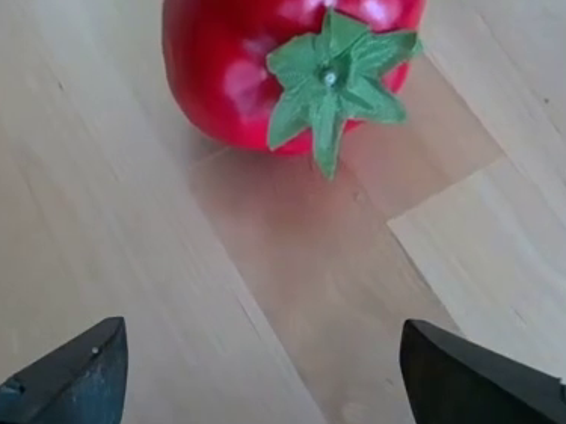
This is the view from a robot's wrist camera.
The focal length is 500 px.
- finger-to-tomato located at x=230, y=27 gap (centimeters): 8
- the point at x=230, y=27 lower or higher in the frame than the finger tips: higher
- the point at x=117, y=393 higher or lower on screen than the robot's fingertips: lower
